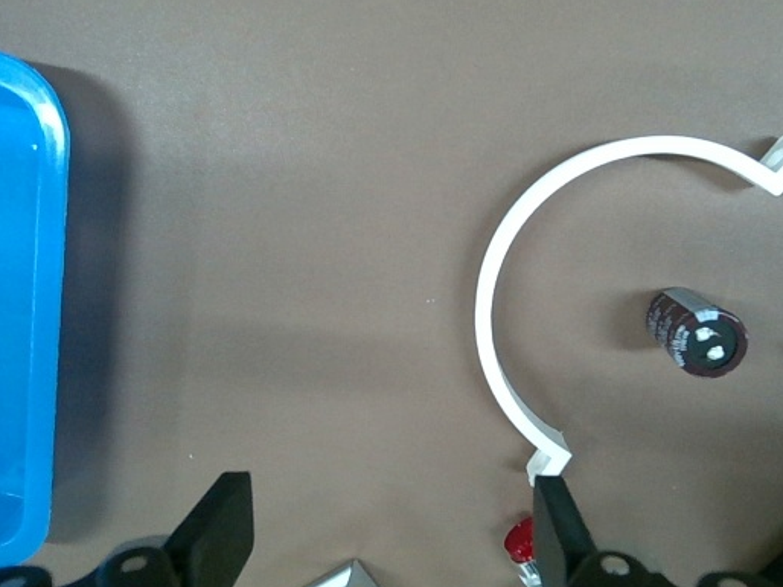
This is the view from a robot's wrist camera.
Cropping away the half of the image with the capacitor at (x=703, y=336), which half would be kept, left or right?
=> left
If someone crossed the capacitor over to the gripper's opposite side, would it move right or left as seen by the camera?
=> left
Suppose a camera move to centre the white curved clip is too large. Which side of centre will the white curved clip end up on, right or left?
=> left
